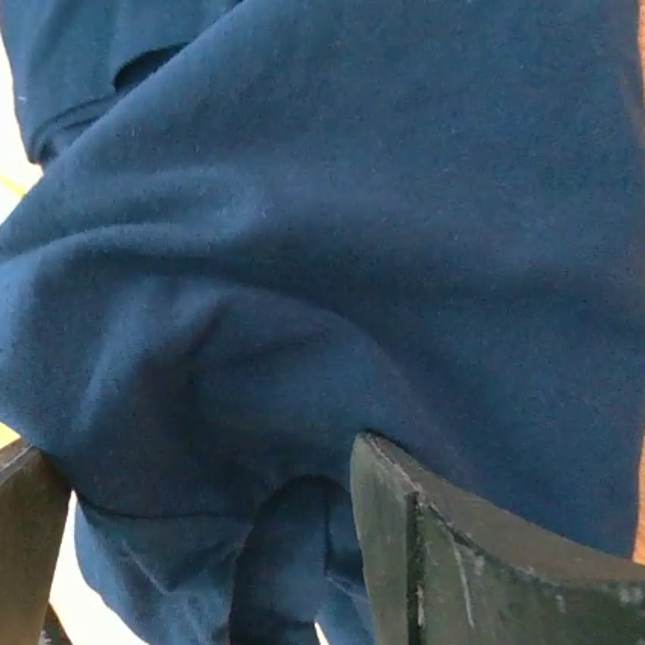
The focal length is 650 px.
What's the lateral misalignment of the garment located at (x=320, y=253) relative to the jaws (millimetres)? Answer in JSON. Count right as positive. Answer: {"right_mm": 24}
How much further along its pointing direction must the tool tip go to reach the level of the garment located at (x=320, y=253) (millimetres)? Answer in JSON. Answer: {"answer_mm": 26}
